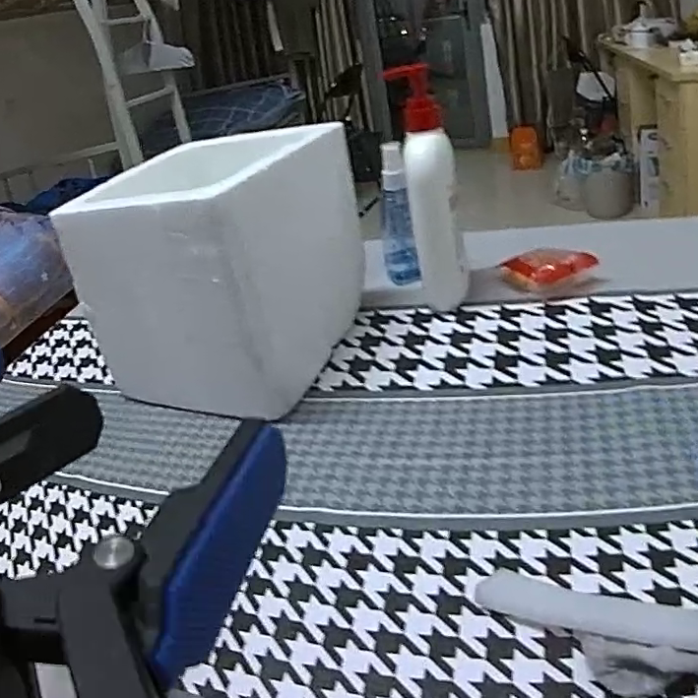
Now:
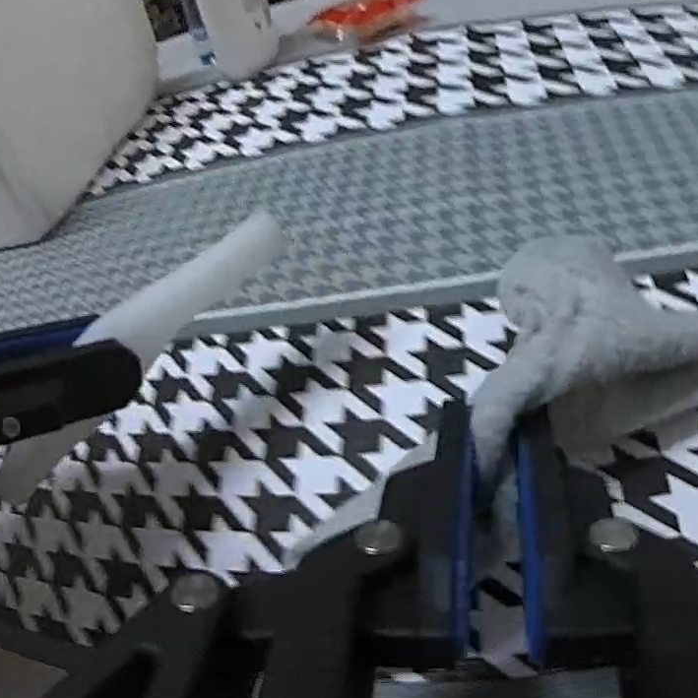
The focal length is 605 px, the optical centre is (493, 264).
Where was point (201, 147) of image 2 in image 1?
[424, 370]
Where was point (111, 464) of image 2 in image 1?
[413, 614]
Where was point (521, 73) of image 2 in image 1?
[681, 346]
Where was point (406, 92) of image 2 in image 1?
[595, 352]
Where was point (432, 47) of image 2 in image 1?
[607, 312]
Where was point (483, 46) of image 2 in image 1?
[648, 317]
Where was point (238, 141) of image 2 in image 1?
[460, 372]
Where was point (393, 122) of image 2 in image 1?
[592, 380]
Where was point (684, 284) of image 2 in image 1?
out of view
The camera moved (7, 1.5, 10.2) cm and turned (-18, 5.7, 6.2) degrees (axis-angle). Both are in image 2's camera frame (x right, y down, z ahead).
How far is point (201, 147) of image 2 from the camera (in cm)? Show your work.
In image 1: (424, 370)
Lens distortion: too large to triangulate
Depth by eye ≈ 28.4 cm
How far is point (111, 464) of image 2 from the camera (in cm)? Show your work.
In image 1: (413, 614)
Lens distortion: too large to triangulate
Depth by eye ≈ 14.7 cm
